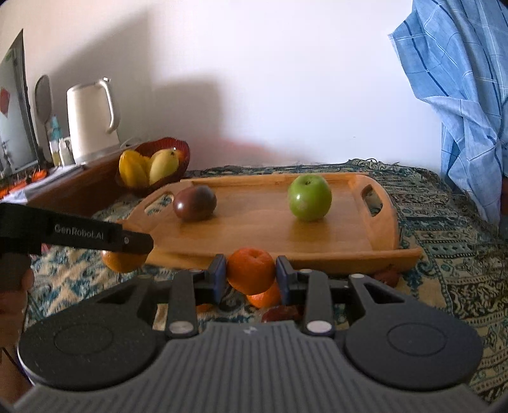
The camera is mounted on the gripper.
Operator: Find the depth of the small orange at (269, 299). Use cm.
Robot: About 16.4 centimetres.
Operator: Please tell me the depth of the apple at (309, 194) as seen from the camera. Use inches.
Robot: Depth: 11.1 inches.
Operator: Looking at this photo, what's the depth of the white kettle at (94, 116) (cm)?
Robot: Roughly 55.3 centimetres from the viewpoint.
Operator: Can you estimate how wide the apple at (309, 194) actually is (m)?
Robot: It measures about 0.055 metres.
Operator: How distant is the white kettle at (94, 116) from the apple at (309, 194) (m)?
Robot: I get 0.646 metres.
